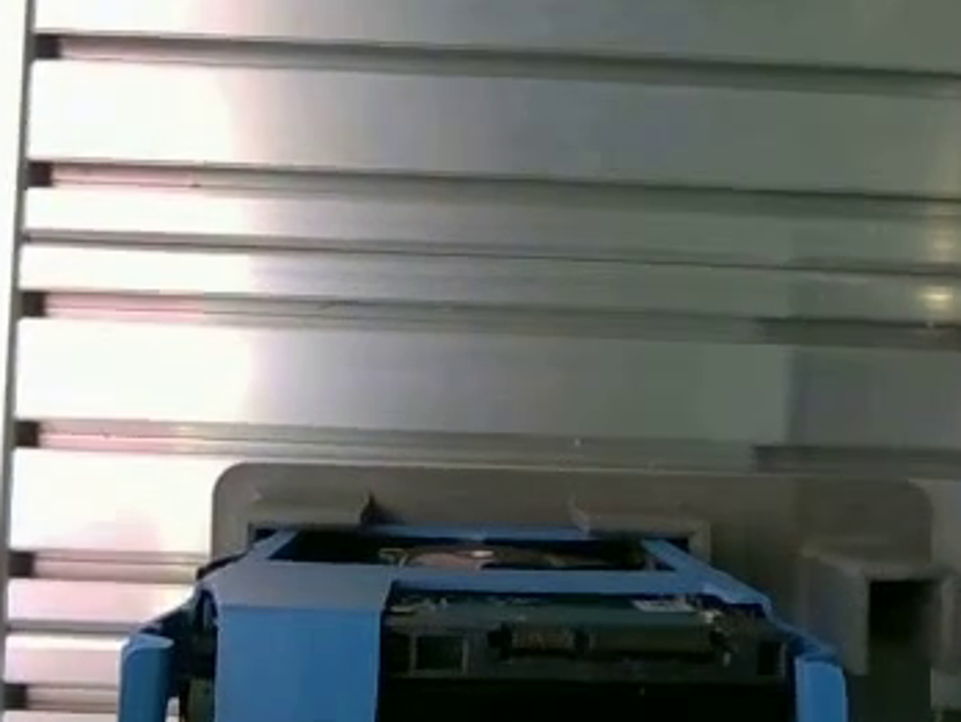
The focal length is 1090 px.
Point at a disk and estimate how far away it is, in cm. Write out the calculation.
Location: (486, 648)
Opposite edges: (136, 632), (837, 661)
Apparent size = sqrt((837 - 136)**2 + (661 - 632)**2) = 702 px
True size ~ 11.3 cm
Distance from the camera = focal length * true size / apparent size = 1090 * 11.3 / 702 = 17.5 cm
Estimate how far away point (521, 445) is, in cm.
33.5
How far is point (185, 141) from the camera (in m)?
0.335
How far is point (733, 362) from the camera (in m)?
0.336
